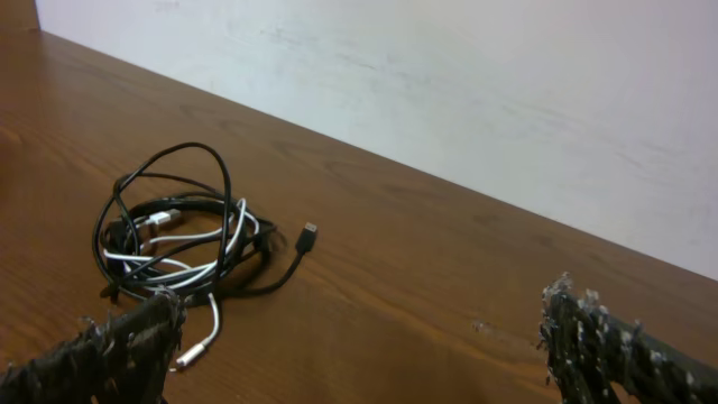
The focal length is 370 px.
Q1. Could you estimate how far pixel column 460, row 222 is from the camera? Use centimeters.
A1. Around 50.6cm

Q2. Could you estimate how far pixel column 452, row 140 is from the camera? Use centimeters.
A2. Around 59.3cm

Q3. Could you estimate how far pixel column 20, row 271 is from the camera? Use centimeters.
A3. Around 28.7cm

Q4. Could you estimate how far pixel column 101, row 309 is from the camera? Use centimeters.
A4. Around 27.4cm

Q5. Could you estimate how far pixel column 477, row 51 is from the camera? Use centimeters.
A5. Around 52.8cm

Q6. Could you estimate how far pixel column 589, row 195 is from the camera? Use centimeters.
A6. Around 55.0cm

